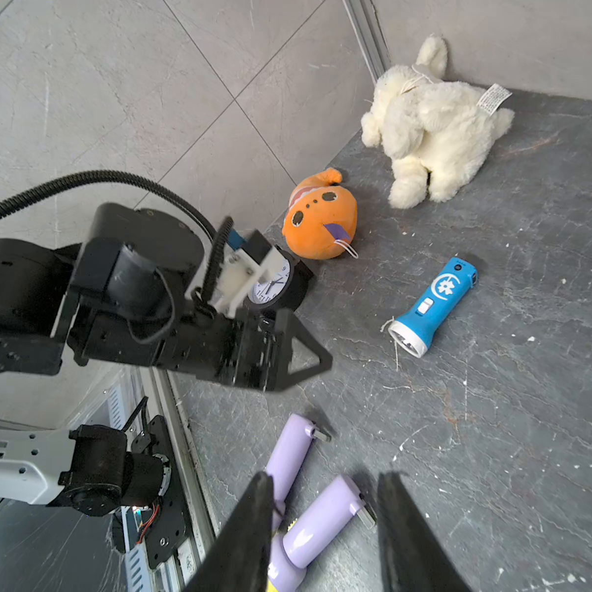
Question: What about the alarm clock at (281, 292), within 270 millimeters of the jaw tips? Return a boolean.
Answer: False

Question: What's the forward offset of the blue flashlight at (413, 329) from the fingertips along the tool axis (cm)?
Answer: It's 24.4 centimeters.

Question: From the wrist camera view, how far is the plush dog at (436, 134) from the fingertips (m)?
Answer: It measures 0.429 meters.

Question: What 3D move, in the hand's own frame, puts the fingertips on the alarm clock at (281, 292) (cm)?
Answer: In the end effector's own frame, reaching the alarm clock at (281, 292) takes a move of 7.4 centimeters to the left, 13.0 centimeters down and 38.6 centimeters forward.

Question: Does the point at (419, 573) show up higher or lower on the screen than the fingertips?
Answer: In the picture, the point at (419, 573) appears lower than the fingertips.

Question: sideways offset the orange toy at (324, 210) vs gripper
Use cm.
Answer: Best guess: 1.0 centimeters to the left.

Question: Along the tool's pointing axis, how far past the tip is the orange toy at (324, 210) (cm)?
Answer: About 40.1 centimeters.

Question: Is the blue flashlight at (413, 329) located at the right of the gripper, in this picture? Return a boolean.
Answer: True

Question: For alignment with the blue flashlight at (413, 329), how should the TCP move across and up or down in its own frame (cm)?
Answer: You'd move 8.9 centimeters to the right and 10.2 centimeters down.

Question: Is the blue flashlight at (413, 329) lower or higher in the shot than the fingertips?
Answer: The blue flashlight at (413, 329) is higher in the shot.

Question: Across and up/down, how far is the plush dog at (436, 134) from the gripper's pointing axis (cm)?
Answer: In the gripper frame, pointing the fingers straight at the plush dog at (436, 134) calls for a shift of 13.3 centimeters to the right and 7.2 centimeters up.

